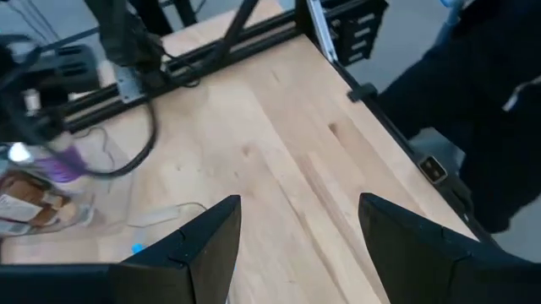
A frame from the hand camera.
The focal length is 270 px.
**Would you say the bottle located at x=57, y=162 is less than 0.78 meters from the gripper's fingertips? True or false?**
True.

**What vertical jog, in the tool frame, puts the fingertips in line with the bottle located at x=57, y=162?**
Down 0.085 meters.

